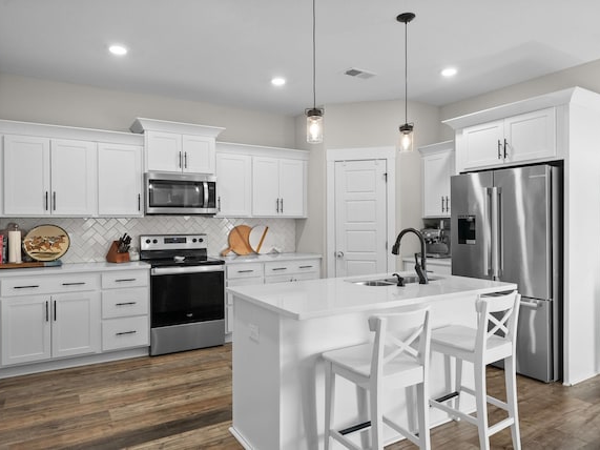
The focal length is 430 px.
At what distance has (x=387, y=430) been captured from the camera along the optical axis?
261cm

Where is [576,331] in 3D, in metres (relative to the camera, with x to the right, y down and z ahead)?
(2.29, 0.88, 3.64)

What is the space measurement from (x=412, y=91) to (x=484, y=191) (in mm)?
1541

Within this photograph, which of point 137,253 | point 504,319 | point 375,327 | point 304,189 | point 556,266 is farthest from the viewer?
point 304,189

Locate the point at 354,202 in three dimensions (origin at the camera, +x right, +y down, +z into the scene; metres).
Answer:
(0.66, -0.27, 5.26)

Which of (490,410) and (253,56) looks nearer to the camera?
(490,410)

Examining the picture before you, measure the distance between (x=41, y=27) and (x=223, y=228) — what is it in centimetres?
279

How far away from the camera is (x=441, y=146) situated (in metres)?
4.92

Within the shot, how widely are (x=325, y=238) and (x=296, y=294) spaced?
286cm

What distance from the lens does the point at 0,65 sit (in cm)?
394

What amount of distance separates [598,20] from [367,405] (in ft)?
10.3

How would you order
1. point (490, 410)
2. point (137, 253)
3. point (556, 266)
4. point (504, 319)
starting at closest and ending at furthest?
1. point (504, 319)
2. point (490, 410)
3. point (556, 266)
4. point (137, 253)

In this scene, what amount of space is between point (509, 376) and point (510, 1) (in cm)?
239

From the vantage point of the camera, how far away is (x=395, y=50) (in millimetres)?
3724

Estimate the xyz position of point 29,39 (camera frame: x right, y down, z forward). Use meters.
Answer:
(-2.15, -1.47, 3.42)

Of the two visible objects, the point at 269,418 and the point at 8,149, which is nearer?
the point at 269,418

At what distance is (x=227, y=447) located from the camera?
255 cm

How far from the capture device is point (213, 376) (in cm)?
372

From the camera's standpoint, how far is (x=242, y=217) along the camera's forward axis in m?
5.17

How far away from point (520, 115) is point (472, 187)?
2.42 ft

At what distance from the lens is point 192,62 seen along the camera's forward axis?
3950mm

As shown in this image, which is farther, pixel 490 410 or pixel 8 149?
pixel 8 149

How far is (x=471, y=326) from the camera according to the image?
300cm
